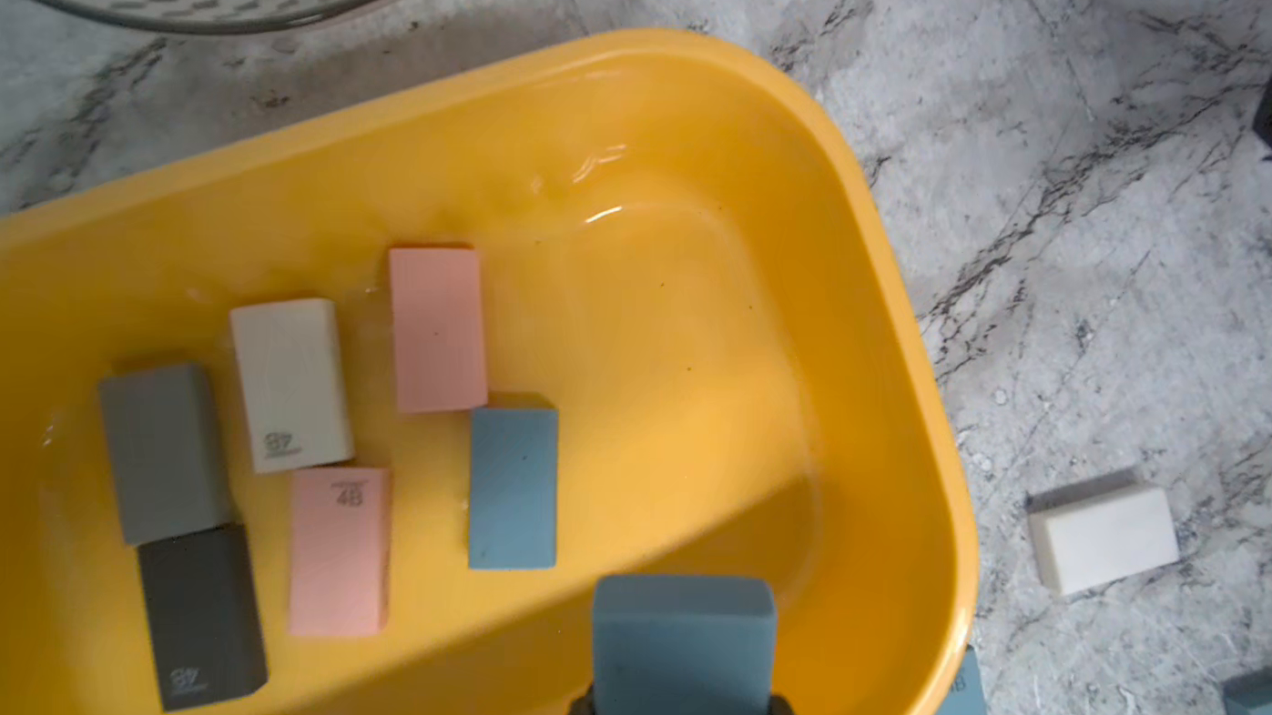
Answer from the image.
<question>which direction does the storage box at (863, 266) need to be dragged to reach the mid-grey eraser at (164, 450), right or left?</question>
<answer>left</answer>
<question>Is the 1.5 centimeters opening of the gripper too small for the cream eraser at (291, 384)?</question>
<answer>Yes</answer>
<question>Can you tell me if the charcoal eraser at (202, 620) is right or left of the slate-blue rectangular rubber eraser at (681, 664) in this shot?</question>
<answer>left</answer>
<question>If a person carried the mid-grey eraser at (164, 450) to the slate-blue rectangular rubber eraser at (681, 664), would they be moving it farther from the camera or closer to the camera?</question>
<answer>closer</answer>
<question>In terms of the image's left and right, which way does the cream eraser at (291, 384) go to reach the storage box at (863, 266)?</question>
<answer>right</answer>
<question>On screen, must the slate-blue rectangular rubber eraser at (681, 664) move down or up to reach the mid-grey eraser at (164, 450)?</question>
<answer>up</answer>
